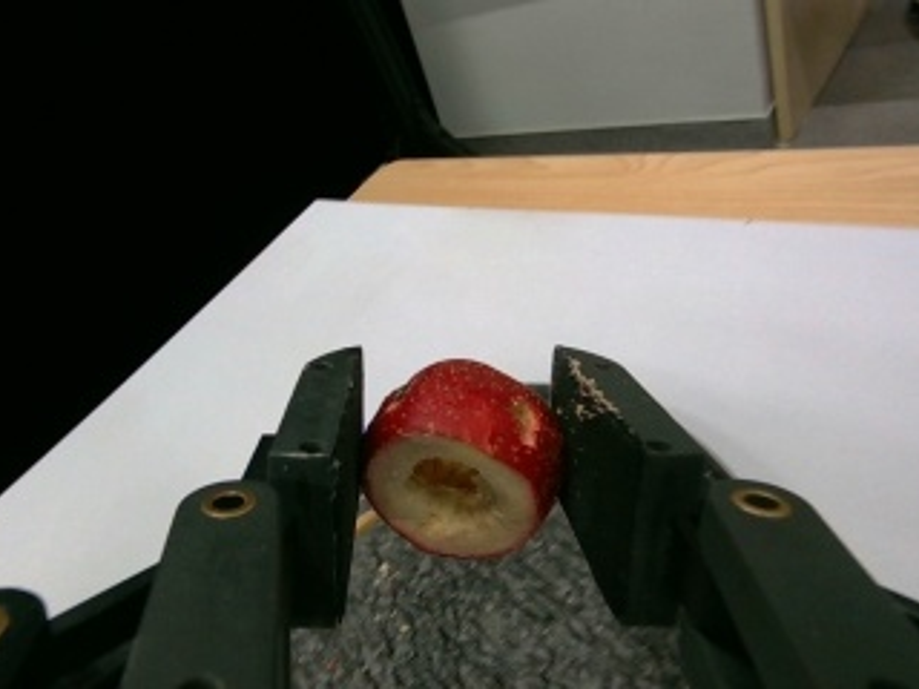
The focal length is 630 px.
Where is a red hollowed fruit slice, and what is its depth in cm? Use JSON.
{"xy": [463, 437], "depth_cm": 8.4}
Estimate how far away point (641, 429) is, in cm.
7.5
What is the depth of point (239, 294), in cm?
53.1
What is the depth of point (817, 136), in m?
1.313
